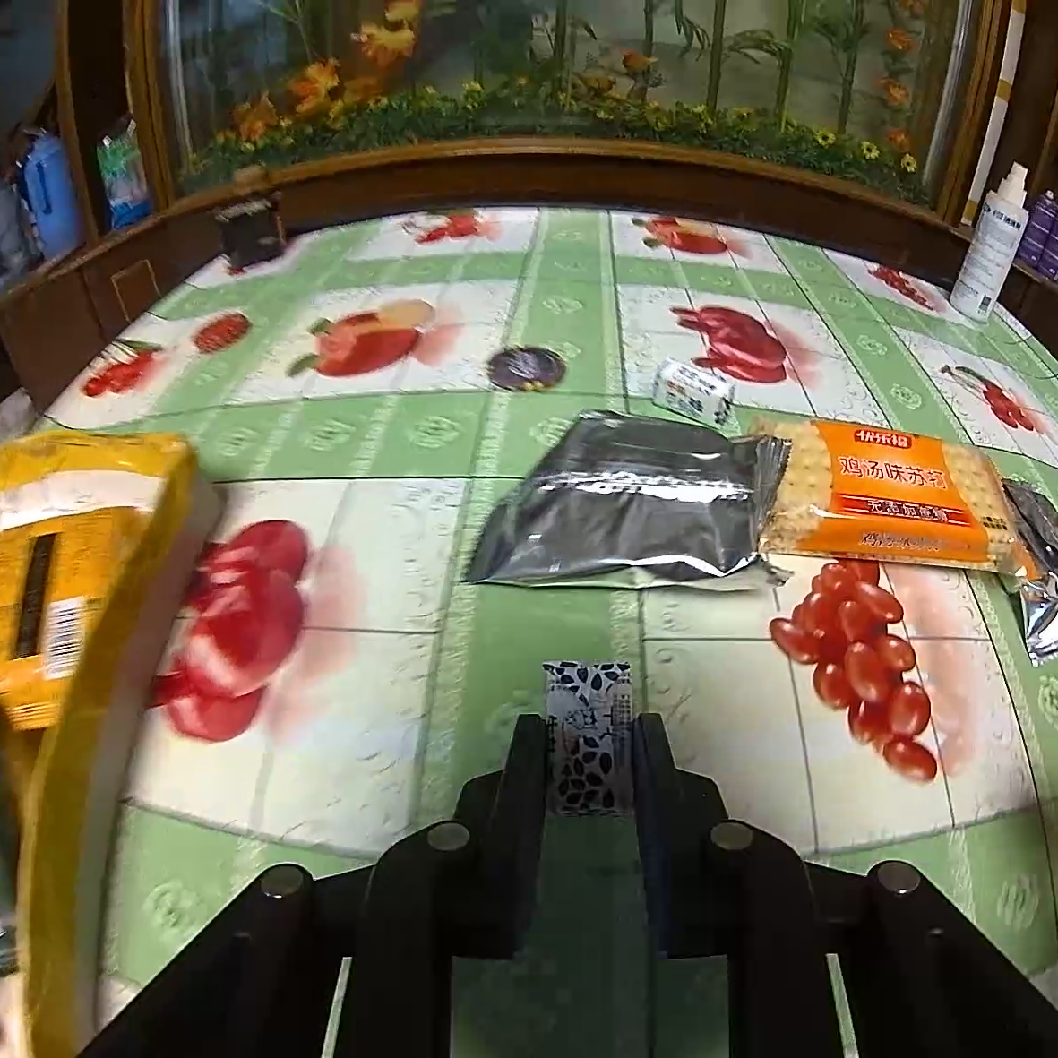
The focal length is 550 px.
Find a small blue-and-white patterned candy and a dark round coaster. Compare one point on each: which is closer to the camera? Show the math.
Small blue-and-white patterned candy: at (588, 709), depth ≈ 12.1 cm
Dark round coaster: at (527, 368), depth ≈ 24.1 cm
Compare the depths: 12.1 < 24.1
Closer: small blue-and-white patterned candy
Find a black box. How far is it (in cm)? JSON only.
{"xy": [252, 229], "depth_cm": 33.0}
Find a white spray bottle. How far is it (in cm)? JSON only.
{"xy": [991, 247], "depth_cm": 32.7}
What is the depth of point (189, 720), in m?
0.135
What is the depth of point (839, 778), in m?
0.138
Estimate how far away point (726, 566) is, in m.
0.155
